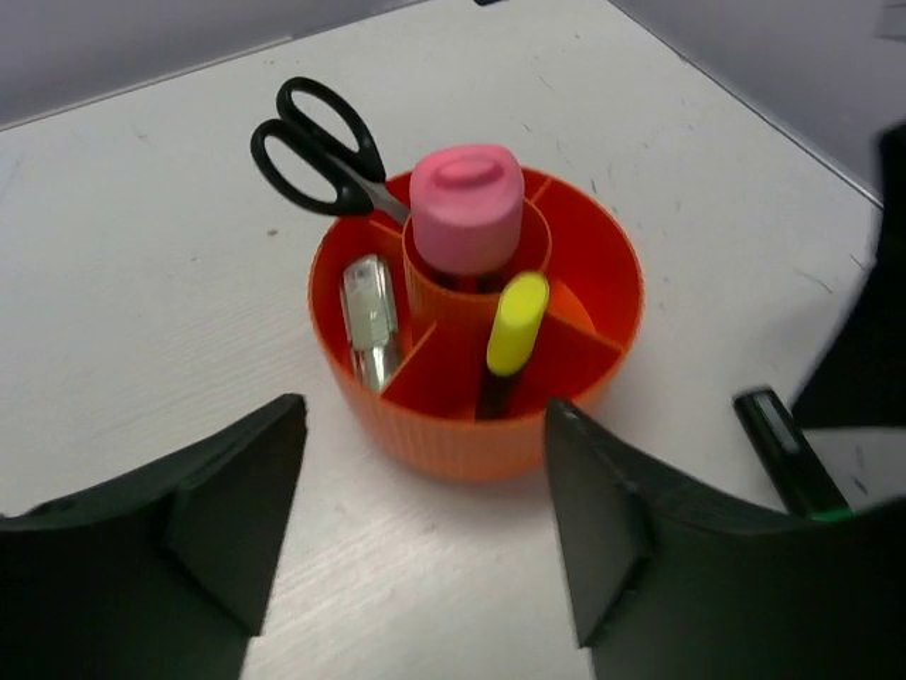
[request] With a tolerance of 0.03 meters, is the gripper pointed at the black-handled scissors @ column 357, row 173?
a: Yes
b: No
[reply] b
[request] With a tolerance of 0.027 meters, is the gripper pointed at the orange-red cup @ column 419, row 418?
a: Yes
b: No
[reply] b
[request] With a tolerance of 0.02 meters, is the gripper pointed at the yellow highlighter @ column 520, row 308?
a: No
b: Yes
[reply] a
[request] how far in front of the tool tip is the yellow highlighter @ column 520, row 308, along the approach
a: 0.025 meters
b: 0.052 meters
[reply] b
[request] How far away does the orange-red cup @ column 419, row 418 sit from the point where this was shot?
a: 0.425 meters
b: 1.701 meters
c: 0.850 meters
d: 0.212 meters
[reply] d
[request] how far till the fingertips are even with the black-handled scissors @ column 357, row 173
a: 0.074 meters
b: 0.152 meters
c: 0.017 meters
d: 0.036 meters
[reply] b
